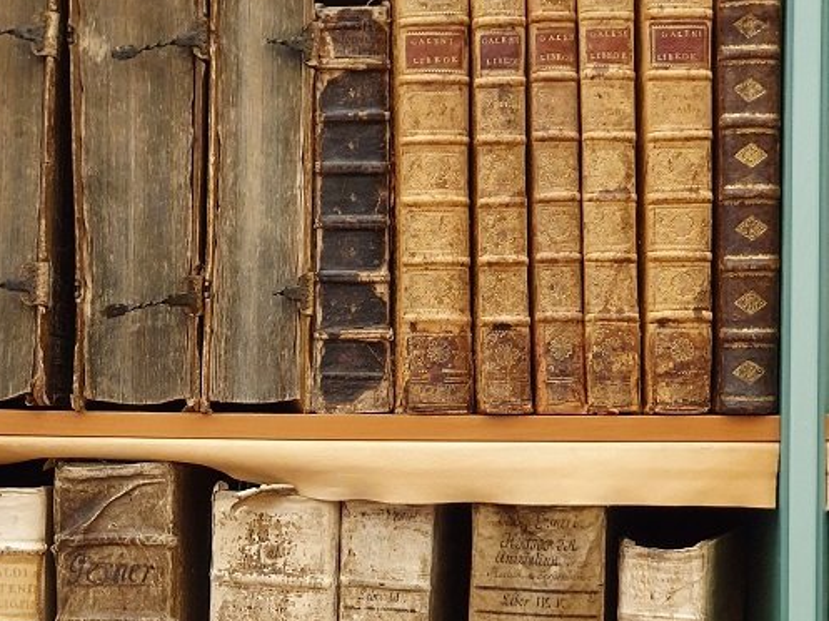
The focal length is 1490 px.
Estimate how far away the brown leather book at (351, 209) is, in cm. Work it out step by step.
Edges: (351, 7), (351, 411)
Real span ≈ 32.0 cm
Span in pixels = 411 − 7 = 404 px
Distance from the camera = focal length × real span ÷ span in pixels = 1490 × 32.0 ÷ 404 = 118.0 cm
